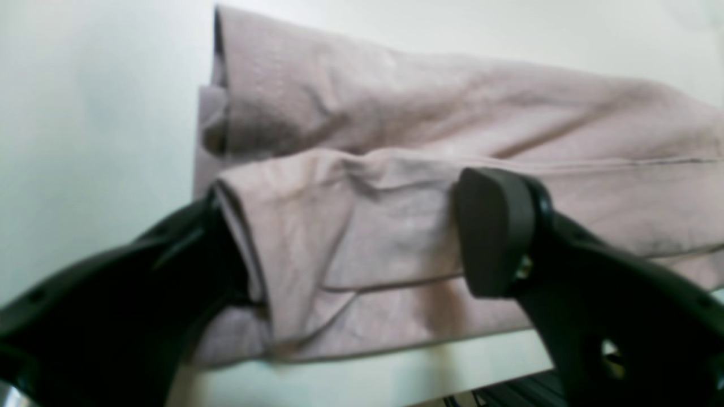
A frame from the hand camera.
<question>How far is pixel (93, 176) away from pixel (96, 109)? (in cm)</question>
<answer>2.2 centimetres</answer>
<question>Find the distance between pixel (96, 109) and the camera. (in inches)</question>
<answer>4.0 inches</answer>
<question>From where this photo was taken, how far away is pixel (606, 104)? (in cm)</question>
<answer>17.5 centimetres</answer>
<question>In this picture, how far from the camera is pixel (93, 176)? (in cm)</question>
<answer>10.2 centimetres</answer>
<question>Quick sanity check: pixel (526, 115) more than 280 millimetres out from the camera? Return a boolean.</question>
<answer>false</answer>
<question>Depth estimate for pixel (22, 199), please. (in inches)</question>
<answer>3.8 inches</answer>
